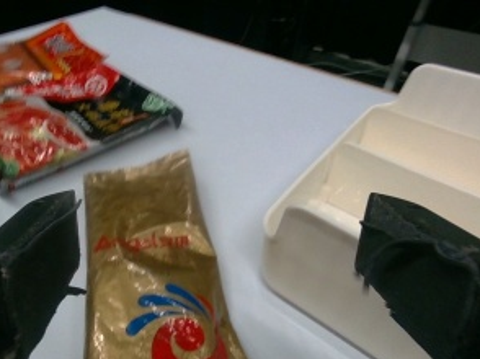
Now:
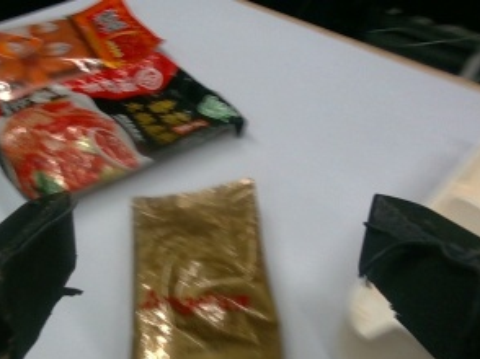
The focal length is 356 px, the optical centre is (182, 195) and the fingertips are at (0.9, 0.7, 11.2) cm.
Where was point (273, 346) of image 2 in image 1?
[210, 271]
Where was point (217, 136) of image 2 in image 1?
[158, 125]
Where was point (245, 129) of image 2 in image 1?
[181, 119]
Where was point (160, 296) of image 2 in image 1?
[110, 239]
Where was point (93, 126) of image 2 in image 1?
[46, 120]
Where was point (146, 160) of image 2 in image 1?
[94, 144]
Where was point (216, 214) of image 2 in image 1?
[157, 181]
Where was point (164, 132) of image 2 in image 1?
[109, 124]
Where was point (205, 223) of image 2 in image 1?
[148, 187]
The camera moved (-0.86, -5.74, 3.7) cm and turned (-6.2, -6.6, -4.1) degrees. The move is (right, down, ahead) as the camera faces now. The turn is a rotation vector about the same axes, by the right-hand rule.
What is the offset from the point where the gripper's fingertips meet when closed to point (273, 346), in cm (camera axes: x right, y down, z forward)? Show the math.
Match in image 1: (210, 271)
Lens distortion: small
Without the rotation = (210, 271) rotated by (6.2, 6.6, 4.1) degrees = (247, 236)
Disparity in y = 236 - 346 = -110 px
Pixels from centre = 236 - 195 = 41 px
Depth = (focal length * move down - pixels from centre * move ahead) / disparity = (356 * (-5.74) - 41 * 3.7) / (-110) = (-2043.44 - 151.7) / (-110) = -2195.14 / (-110) = 20.0 cm
Right of the camera = (x - centre x) * depth / focal length = (273 - 182) * 20.0 / 356 = 5.1 cm
Down from the camera = (y - centre y) * depth / focal length = (346 - 195) * 20.0 / 356 = 8.5 cm
Offset = (right, down, depth) - fingertips = (5.1, 8.5, 20.0) - (0.9, 0.7, 11.2) = (4.2, 7.8, 8.8) cm
Would closing now pinch that exact spot? no
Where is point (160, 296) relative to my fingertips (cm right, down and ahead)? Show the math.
Match in image 1: (110, 239)
Lens distortion: small
Without the rotation = (110, 239) rotated by (6.2, 6.6, 4.1) degrees = (151, 196)
Disparity in y = 196 - 296 = -100 px
Pixels from centre = 196 - 195 = 1 px
Depth = (focal length * move down - pixels from centre * move ahead) / disparity = (356 * (-5.74) - 1 * 3.7) / (-100) = (-2043.44 - 3.7) / (-100) = -2047.14 / (-100) = 20.5 cm
Right of the camera = (x - centre x) * depth / focal length = (160 - 182) * 20.5 / 356 = -1.3 cm
Down from the camera = (y - centre y) * depth / focal length = (296 - 195) * 20.5 / 356 = 5.8 cm
Offset = (right, down, depth) - fingertips = (-1.3, 5.8, 20.5) - (0.9, 0.7, 11.2) = (-2.2, 5.1, 9.3) cm
Would closing now pinch that exact spot? no
